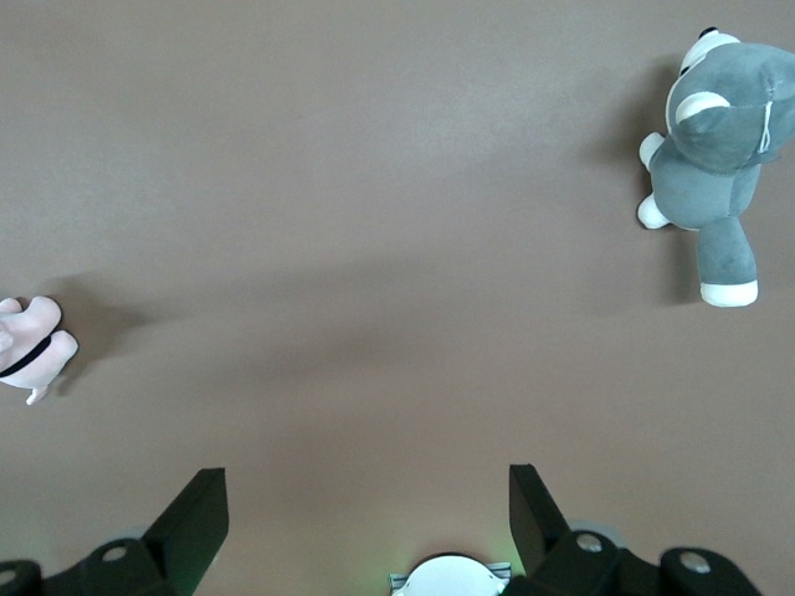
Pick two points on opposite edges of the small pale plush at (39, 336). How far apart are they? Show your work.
Real size ≈ 14.3 cm
Opposite edges: (39, 297), (39, 400)
Apparent size = 400 − 297 = 103 px
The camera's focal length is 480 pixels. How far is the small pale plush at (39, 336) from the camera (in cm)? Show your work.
Distance from the camera = focal length × real size ÷ apparent size = 480 × 14.3 ÷ 103 = 66.6 cm
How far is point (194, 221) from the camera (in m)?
0.613
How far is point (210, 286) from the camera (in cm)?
63.2
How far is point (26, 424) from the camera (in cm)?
69.1
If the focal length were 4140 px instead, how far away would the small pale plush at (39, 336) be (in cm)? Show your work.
Distance from the camera = focal length × real size ÷ apparent size = 4140 × 14.3 ÷ 103 = 574.8 cm
